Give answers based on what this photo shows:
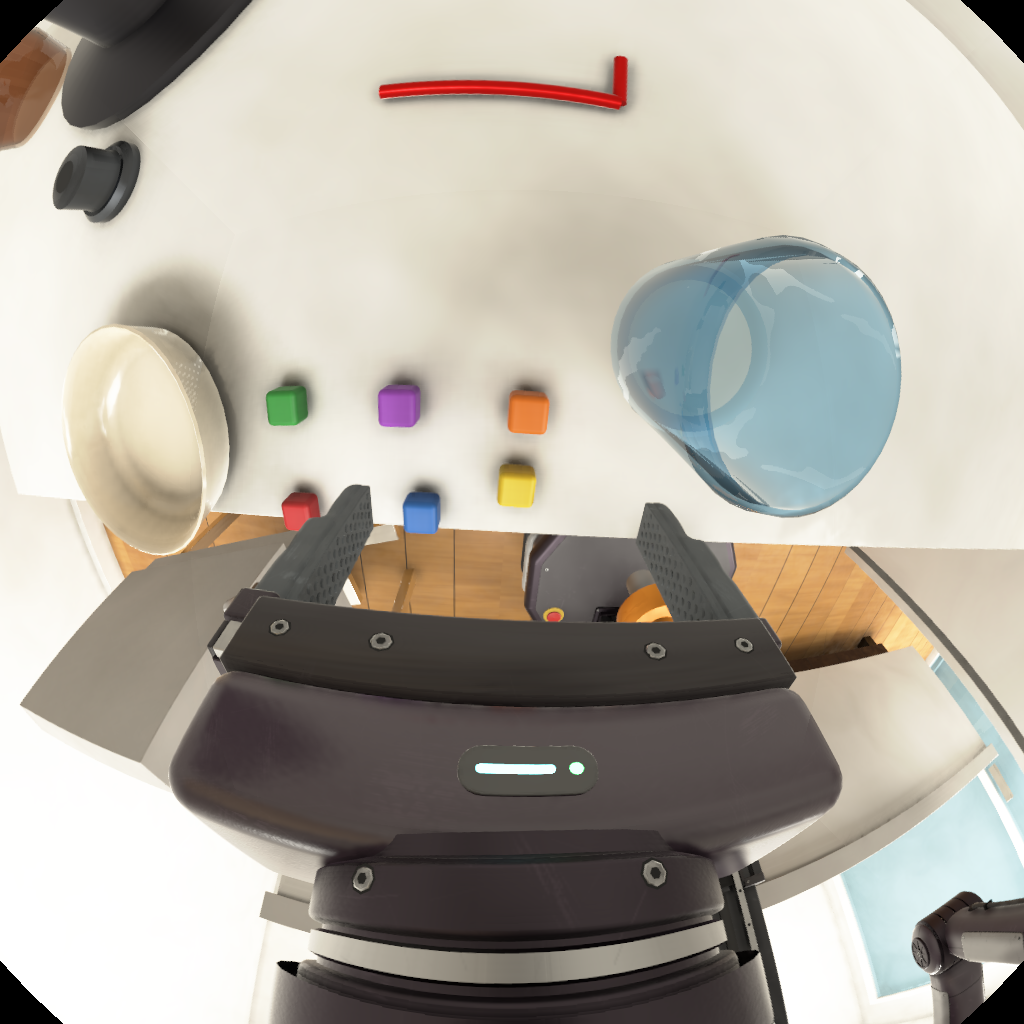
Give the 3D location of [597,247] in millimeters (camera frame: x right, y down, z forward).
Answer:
(39, -120, 156)

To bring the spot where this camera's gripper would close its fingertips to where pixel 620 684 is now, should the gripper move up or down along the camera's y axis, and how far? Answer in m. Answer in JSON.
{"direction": "down", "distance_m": 0.028}

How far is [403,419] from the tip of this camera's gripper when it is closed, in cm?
6.5

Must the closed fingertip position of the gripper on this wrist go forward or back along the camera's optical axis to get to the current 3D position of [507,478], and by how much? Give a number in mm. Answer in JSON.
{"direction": "forward", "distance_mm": 29}

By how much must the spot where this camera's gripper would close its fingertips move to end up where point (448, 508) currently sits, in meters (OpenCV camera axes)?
(-0.032, -0.003, 0.053)

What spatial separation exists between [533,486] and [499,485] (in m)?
0.016

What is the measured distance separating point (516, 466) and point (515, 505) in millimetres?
19

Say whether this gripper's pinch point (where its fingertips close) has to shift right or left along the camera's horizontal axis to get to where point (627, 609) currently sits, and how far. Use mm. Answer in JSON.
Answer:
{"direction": "right", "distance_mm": 62}

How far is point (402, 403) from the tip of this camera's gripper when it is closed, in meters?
0.069

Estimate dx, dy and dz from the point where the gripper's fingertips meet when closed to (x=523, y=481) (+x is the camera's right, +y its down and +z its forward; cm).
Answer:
(0.7, -1.6, 2.9)

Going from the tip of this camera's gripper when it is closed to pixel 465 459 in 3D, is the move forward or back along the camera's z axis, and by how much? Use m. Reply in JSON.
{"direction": "forward", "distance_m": 0.041}

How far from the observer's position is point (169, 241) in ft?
0.443

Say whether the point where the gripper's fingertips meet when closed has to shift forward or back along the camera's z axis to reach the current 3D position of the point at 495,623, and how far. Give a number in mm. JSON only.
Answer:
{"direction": "back", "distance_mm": 88}

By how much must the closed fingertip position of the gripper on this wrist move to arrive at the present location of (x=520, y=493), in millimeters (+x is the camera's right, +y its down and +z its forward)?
(6, -10, 32)

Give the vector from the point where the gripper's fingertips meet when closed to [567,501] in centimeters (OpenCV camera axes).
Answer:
(3.1, -0.7, 5.3)

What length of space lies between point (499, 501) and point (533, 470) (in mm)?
23

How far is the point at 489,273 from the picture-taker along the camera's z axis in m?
0.162

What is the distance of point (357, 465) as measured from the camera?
20.4cm

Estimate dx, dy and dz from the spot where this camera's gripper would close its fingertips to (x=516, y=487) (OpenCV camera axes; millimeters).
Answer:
(4, -13, 31)

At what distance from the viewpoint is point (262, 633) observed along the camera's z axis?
0.213 feet
